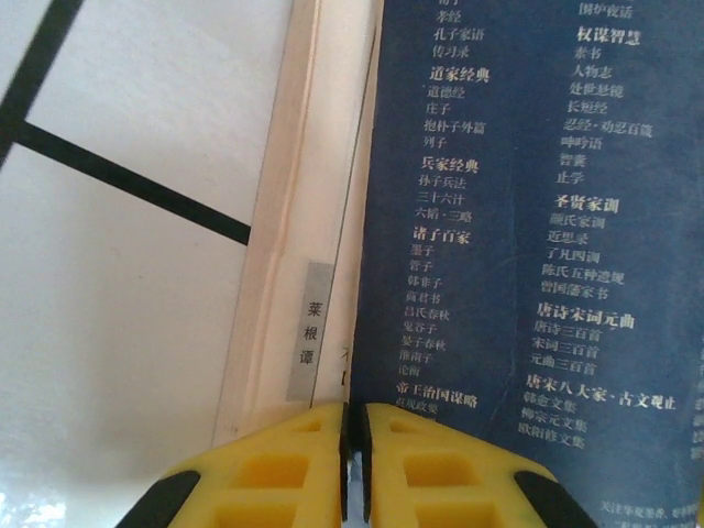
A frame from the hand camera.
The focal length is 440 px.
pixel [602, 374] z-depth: 84 mm
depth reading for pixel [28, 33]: 70 mm
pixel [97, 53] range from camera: 74 mm
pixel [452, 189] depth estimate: 93 mm
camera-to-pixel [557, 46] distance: 90 mm
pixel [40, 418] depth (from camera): 78 mm
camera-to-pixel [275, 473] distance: 72 mm
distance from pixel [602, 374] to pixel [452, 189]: 47 mm
